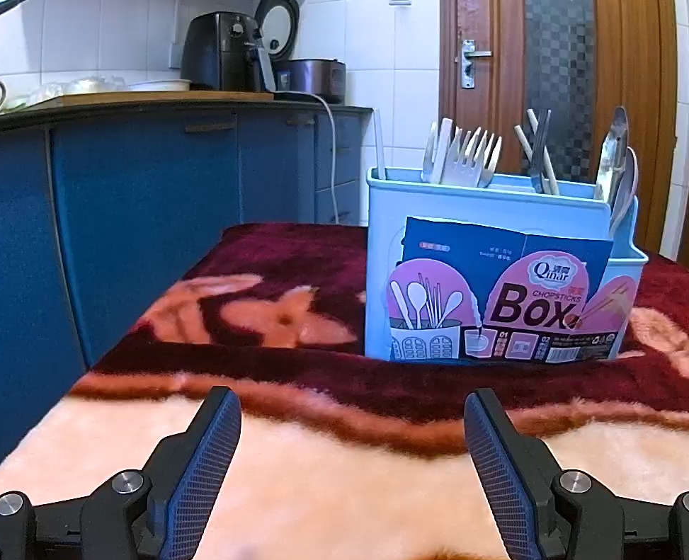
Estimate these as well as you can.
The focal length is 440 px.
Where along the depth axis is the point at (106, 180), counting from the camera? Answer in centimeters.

61.2

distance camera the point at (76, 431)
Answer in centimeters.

19.2

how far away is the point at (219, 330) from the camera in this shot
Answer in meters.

0.328

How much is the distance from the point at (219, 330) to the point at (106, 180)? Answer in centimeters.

44.7

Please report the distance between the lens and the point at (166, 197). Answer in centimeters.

75.0

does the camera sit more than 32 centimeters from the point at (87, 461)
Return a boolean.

false

